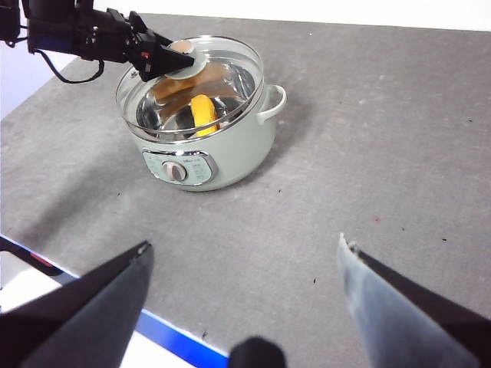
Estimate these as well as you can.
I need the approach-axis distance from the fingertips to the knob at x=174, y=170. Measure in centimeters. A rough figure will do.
38 cm
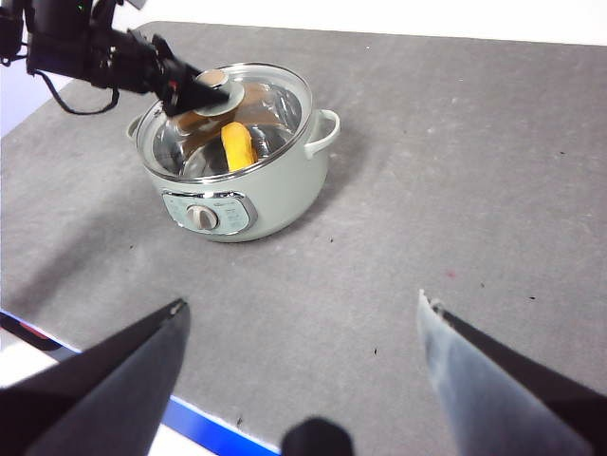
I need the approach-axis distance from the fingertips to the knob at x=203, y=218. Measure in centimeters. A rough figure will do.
38 cm
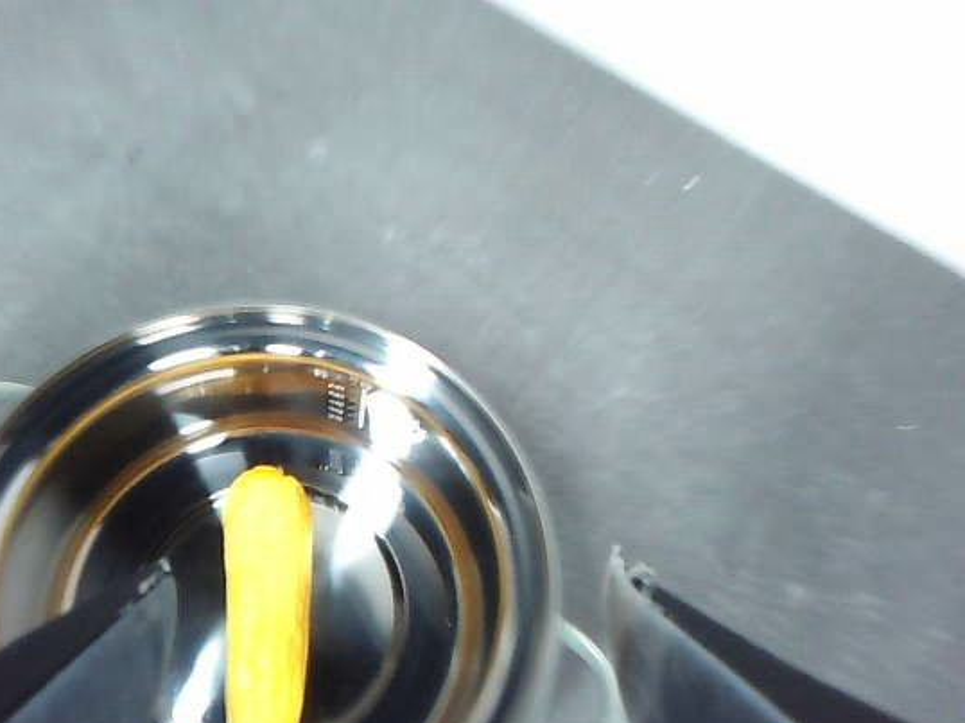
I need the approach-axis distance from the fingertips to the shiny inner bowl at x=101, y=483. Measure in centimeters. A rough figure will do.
21 cm
